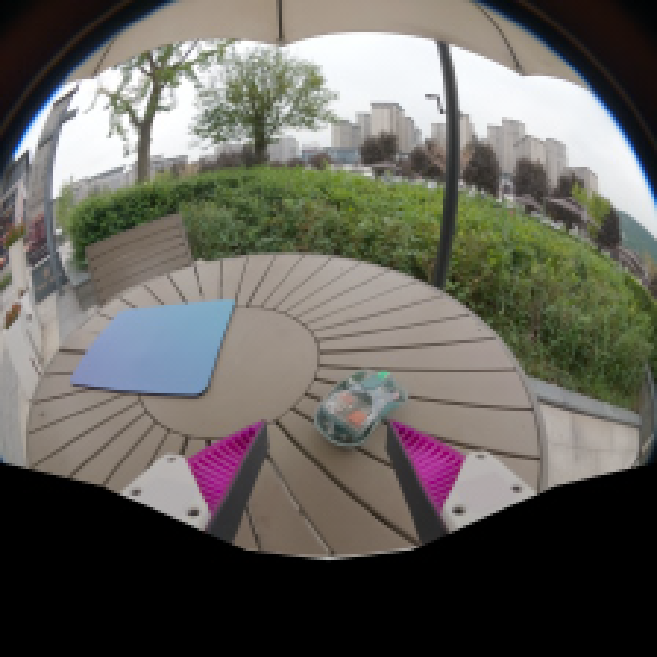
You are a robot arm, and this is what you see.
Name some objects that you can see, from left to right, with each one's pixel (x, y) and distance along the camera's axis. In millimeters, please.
brown wooden chair: [118, 262]; 738 mm
blue mouse pad: [171, 350]; 300 mm
black metal pole: [450, 215]; 724 mm

